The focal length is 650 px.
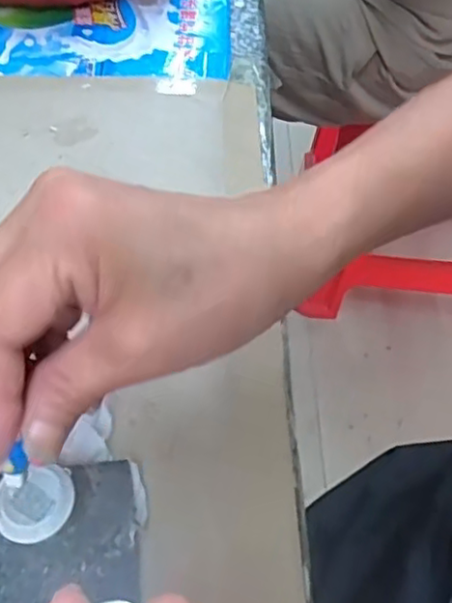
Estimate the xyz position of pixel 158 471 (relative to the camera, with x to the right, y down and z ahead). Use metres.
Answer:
(-0.027, 0.068, 0.269)

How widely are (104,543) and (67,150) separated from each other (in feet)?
0.792

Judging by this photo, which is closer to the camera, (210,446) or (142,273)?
(142,273)

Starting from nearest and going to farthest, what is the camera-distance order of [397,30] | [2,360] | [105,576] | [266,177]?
1. [2,360]
2. [105,576]
3. [266,177]
4. [397,30]

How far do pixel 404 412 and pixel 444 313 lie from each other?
0.194 metres

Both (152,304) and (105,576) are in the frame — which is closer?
(152,304)

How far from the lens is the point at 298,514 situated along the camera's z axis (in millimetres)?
275

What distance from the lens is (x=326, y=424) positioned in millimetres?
1110

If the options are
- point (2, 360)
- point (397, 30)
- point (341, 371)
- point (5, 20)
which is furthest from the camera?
point (341, 371)

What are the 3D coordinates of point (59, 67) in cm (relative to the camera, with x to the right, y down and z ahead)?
(-11.8, -16.6, 44.7)

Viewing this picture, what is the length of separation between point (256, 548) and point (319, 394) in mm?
876

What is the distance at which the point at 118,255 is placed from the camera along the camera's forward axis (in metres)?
0.186

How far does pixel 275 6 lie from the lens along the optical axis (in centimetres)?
80.7

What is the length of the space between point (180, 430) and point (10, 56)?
0.320 m

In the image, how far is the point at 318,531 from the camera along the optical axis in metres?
0.382

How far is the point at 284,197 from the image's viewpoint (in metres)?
0.231

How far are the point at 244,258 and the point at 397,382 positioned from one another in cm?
102.3

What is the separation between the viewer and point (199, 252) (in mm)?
195

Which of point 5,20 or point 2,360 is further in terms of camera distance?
point 5,20

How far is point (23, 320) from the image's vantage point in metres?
0.184

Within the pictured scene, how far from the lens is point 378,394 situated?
3.801 ft

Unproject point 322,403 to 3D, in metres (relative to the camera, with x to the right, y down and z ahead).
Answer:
(0.161, 0.170, 1.119)

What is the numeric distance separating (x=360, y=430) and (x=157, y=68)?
819mm
